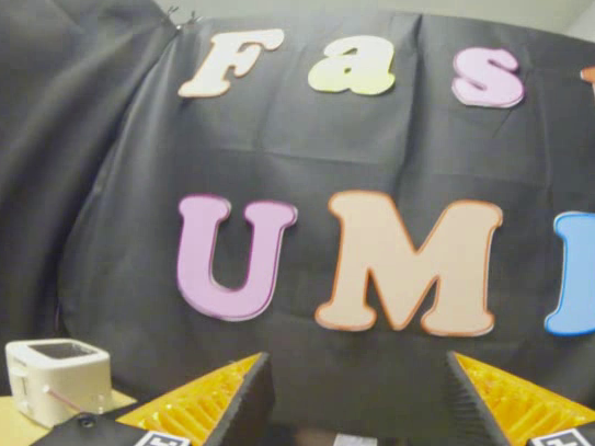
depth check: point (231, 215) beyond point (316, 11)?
no
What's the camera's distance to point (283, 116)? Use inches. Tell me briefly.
Estimated at 34.0 inches.
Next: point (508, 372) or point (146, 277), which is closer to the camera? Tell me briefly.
Point (508, 372), I think.
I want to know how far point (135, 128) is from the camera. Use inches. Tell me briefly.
I'd estimate 37.7 inches.
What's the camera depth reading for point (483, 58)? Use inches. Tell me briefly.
It's 30.7 inches away.
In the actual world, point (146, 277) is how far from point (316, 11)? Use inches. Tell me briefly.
Best guess: 42.0 inches.
